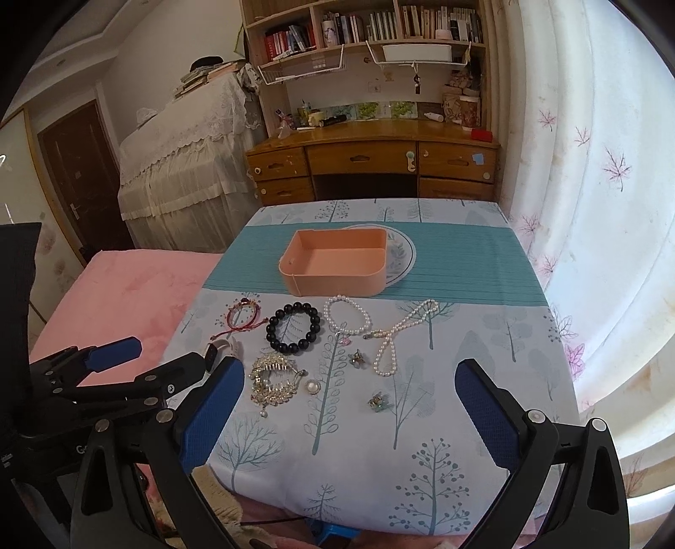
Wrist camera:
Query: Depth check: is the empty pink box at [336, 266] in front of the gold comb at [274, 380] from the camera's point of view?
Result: no
